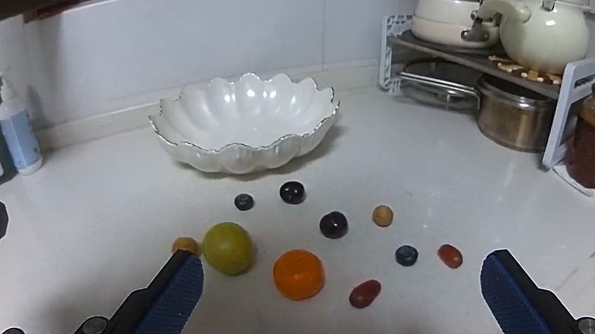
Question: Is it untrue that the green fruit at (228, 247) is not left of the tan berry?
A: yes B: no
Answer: A: yes

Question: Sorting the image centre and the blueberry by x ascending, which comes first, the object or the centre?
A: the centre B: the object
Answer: A: the centre

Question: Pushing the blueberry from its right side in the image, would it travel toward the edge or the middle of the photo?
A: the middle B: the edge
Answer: A: the middle

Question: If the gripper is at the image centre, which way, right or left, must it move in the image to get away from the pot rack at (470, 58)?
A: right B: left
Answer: B: left

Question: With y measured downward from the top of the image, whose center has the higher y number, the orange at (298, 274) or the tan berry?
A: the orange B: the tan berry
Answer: A: the orange

